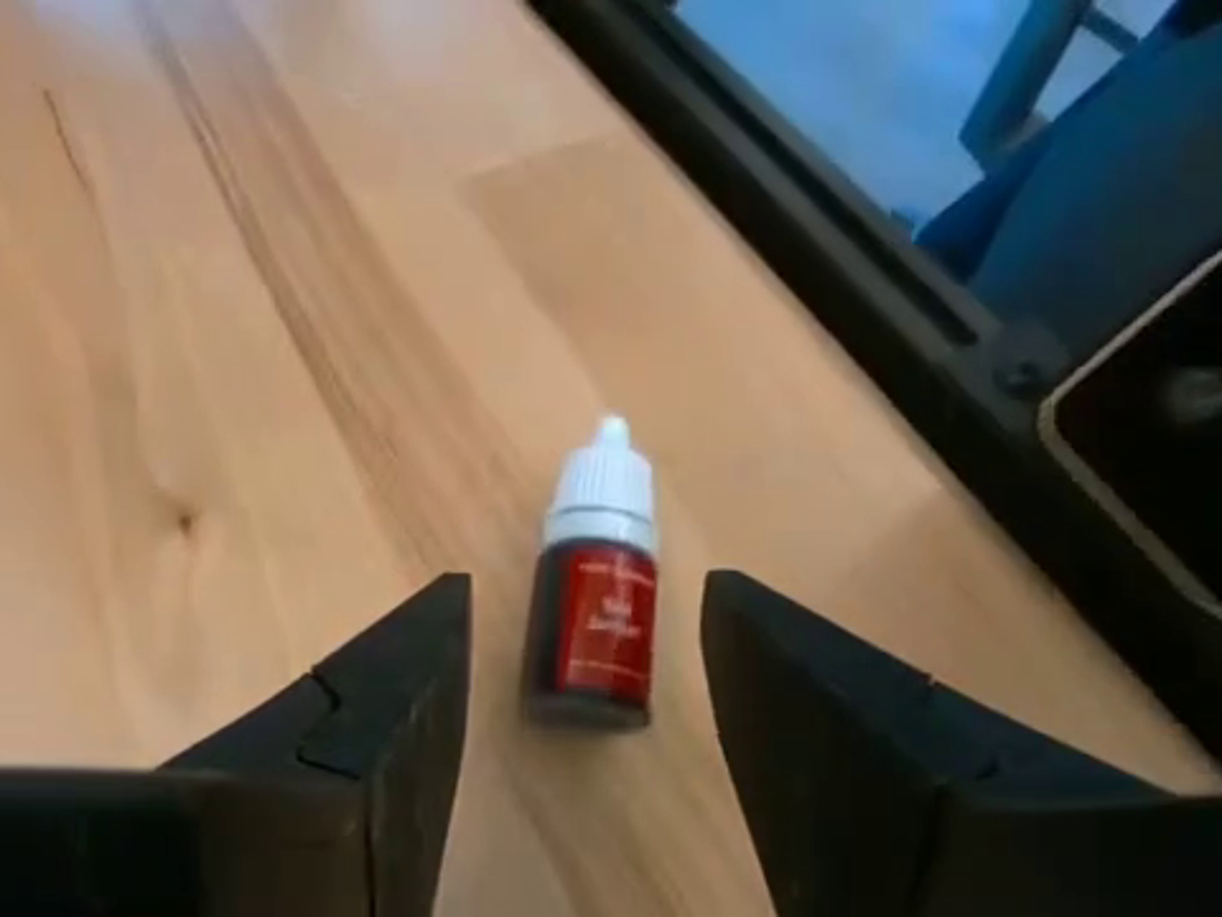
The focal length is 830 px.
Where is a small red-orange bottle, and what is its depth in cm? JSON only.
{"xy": [589, 653], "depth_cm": 11.7}
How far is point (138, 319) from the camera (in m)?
0.163
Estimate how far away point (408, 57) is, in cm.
20.4
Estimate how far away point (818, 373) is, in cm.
16.3
